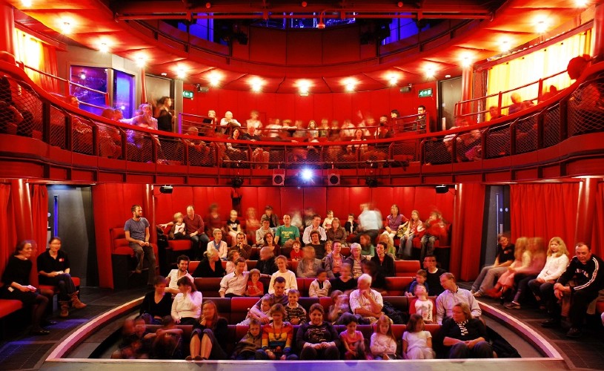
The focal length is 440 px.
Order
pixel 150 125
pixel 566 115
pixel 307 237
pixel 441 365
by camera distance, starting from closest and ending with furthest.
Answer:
pixel 441 365 < pixel 566 115 < pixel 307 237 < pixel 150 125

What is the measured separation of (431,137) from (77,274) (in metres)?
8.57

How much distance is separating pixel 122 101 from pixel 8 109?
7.89m

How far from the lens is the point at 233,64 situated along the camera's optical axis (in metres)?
14.2

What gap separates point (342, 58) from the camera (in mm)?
15023

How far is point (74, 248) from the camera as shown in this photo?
8539mm

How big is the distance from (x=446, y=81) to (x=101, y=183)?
11.0 m

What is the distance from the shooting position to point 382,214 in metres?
11.6

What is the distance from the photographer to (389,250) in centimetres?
818

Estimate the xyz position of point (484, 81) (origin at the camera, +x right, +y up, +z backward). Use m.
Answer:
(5.28, 2.99, -12.67)

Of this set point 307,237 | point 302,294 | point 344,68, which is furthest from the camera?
point 344,68

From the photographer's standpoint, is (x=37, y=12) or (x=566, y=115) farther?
(x=37, y=12)

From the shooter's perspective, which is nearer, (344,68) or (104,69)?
(104,69)

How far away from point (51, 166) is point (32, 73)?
5661 millimetres

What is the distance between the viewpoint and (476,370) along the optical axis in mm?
4578

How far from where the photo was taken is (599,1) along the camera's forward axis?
27.7 feet

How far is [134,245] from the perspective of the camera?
8156 millimetres

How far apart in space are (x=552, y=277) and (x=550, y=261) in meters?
0.27

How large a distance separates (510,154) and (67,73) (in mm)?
10897

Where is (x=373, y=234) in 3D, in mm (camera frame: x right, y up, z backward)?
(1604, -1111, -9875)

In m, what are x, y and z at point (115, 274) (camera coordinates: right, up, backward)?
(-3.51, -1.68, -8.22)

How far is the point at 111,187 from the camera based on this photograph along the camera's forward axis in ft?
27.9

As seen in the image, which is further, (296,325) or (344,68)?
(344,68)
